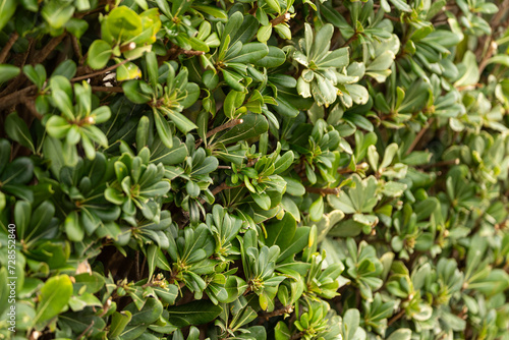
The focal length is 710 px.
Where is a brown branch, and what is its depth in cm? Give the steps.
Pixel: (100, 71)
Edges: (70, 80), (129, 60)
Size in the image = √((129 - 70)² + (80 - 60)²) = 62 px
Actual size ≈ 6.5 cm
Depth = focal length × actual size / size in the image = 710 × 6.5 / 62 = 74.4 cm
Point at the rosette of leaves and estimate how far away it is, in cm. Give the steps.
Pixel: (164, 97)
Edges: (146, 54), (182, 132)
Size in the image = √((182 - 146)² + (132 - 54)²) = 86 px
Actual size ≈ 9.3 cm
Depth = focal length × actual size / size in the image = 710 × 9.3 / 86 = 76.8 cm
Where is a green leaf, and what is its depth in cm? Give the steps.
Pixel: (193, 314)
Edges: (168, 318), (222, 308)
Size in the image = √((222 - 168)² + (318 - 308)²) = 55 px
Actual size ≈ 6.6 cm
Depth = focal length × actual size / size in the image = 710 × 6.6 / 55 = 85.2 cm
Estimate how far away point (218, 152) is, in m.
0.844
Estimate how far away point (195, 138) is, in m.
0.845
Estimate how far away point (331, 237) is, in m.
1.029
